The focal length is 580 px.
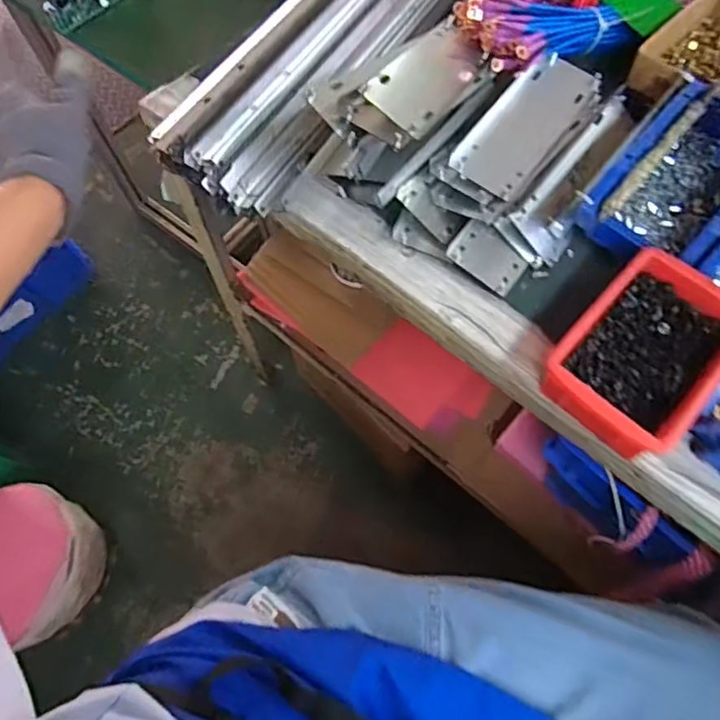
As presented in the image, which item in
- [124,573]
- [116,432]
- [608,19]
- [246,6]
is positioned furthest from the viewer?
[116,432]

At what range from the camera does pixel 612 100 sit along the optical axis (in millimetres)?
528

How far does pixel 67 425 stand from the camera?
1256mm

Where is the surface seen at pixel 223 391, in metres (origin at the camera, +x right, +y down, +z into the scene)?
(-0.298, 0.066, 1.277)

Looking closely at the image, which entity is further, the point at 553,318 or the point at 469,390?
the point at 469,390

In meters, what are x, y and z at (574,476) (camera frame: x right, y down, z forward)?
(0.248, 0.133, 0.673)

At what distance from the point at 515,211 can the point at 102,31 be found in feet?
2.072

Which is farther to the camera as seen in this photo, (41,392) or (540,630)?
(41,392)

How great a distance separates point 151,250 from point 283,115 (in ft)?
3.358

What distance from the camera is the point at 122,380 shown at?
1.299 meters

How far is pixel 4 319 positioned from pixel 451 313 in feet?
3.825

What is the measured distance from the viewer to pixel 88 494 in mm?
1193

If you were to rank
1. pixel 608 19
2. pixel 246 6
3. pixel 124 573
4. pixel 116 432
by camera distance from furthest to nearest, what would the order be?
pixel 116 432, pixel 124 573, pixel 246 6, pixel 608 19

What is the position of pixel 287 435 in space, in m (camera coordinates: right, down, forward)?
(-0.151, 0.156, 1.235)

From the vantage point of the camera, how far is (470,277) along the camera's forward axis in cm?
49.8

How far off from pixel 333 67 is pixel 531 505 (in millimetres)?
600

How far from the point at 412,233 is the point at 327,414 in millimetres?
763

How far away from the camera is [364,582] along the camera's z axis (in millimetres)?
514

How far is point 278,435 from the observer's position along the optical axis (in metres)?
1.237

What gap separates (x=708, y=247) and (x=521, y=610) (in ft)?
1.079

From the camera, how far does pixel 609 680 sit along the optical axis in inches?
18.02

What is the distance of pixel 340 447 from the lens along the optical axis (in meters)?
1.203

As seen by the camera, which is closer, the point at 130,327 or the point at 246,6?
the point at 246,6
